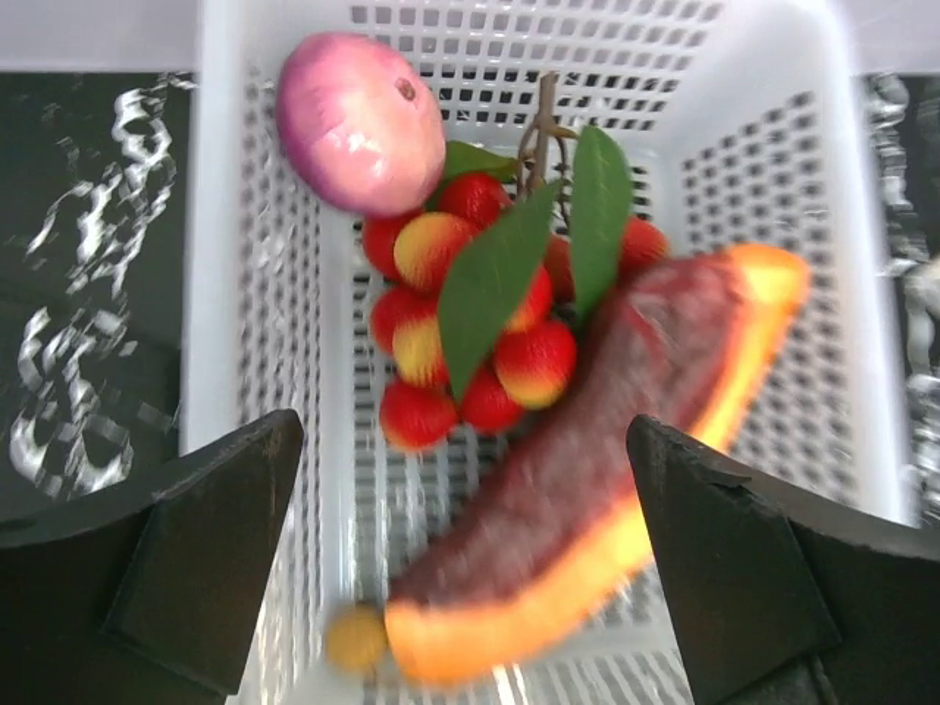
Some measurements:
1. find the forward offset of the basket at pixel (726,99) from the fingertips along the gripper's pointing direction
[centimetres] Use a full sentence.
Only counting the approach direction, the basket is forward of the fingertip plane by 19.2 cm.
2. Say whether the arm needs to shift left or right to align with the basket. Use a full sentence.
The side of the gripper that the basket is on is the right.
